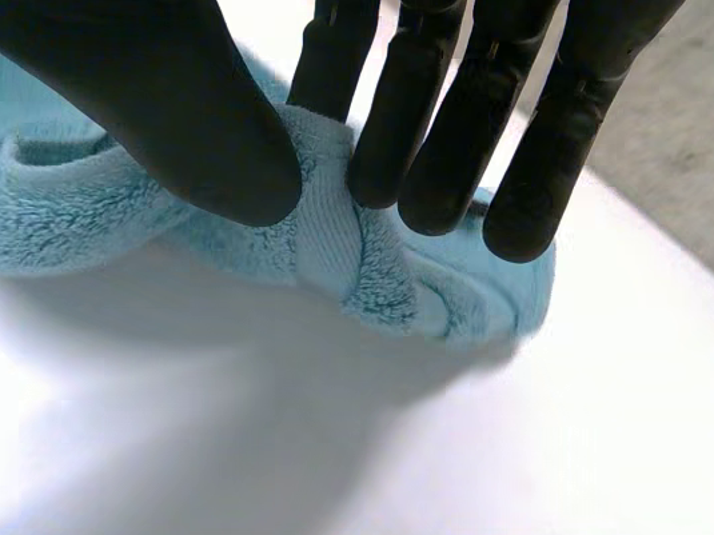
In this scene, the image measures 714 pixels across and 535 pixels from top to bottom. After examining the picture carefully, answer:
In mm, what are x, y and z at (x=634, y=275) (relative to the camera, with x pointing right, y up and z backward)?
(270, -8, -511)

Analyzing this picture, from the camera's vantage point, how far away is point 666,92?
0.562 meters

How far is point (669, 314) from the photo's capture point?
491 millimetres

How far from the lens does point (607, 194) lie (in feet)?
1.977

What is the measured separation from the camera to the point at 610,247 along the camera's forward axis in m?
0.526

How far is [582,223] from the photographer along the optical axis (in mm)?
533

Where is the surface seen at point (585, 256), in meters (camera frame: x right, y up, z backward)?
(0.215, 0.010, -0.495)

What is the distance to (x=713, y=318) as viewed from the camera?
1.695 feet

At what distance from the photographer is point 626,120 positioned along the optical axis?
1.946ft

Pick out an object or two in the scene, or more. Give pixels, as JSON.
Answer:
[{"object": "towel", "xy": [320, 224]}]

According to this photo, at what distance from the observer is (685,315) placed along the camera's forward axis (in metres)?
0.500
